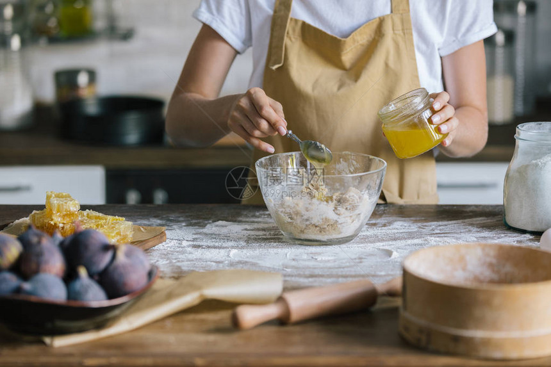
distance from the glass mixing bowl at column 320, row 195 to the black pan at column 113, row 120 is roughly 104 centimeters
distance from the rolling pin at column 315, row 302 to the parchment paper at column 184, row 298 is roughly 16 centimeters
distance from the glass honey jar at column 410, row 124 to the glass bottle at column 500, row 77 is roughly 112 centimeters
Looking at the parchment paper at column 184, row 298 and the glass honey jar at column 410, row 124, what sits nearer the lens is the parchment paper.
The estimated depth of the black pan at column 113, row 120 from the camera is 240 centimeters.
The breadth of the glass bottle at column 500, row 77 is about 7 centimeters.
